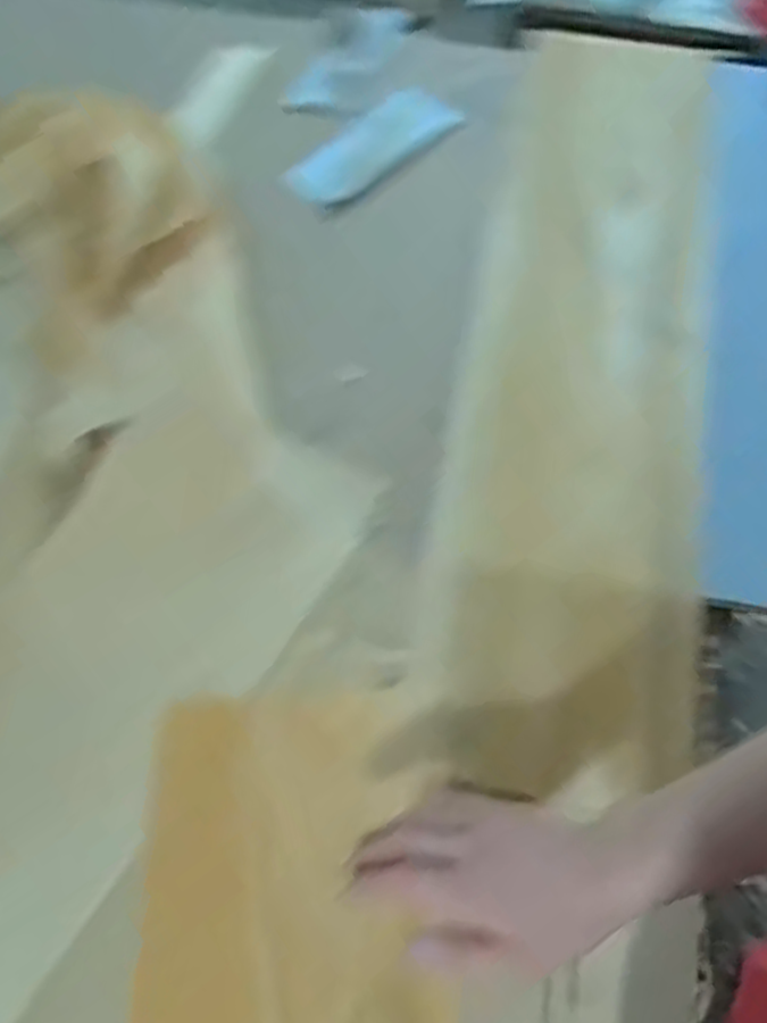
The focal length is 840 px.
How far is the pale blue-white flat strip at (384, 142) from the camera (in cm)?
105.1
